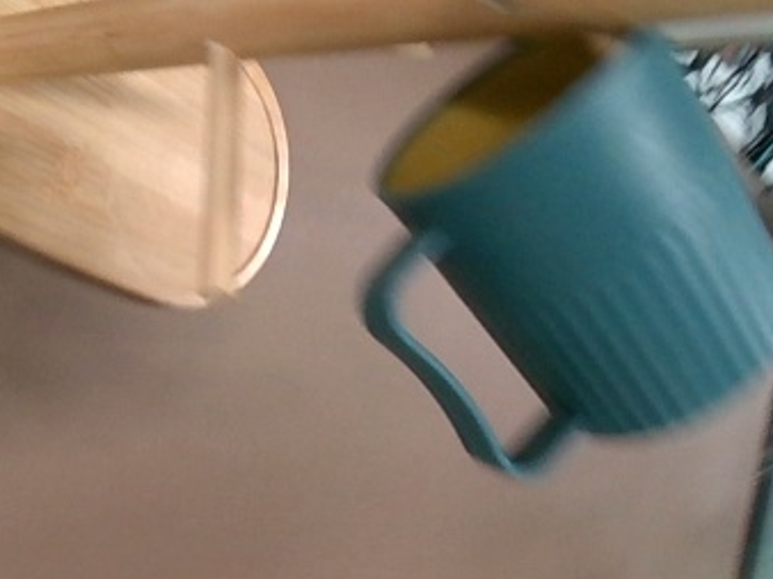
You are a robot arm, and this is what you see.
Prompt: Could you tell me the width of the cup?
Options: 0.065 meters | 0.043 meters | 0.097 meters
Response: 0.097 meters

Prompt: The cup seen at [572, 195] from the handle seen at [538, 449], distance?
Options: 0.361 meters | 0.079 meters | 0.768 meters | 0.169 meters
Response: 0.079 meters

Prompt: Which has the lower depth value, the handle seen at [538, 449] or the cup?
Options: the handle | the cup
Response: the cup

